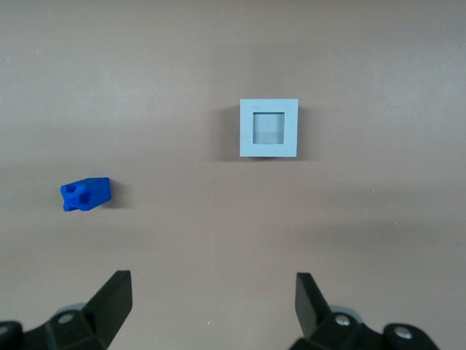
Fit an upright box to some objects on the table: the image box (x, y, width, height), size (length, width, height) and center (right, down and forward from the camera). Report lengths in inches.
blue plastic block: [60, 177, 51, 34], [2.0, 2.0, 3.6], [-10.3, 1.3, 20.3] in

